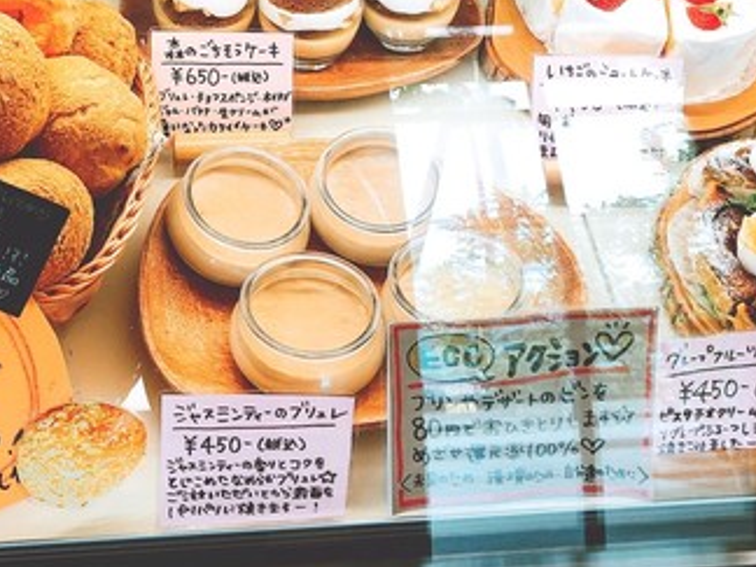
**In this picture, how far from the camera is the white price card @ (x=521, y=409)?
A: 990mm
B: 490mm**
A

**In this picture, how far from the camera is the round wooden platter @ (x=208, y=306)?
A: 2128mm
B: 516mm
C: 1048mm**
C

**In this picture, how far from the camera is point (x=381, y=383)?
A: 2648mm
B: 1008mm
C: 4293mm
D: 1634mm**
B

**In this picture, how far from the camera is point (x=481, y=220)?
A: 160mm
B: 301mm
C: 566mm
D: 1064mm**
D

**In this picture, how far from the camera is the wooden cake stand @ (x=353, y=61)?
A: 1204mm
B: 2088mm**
A

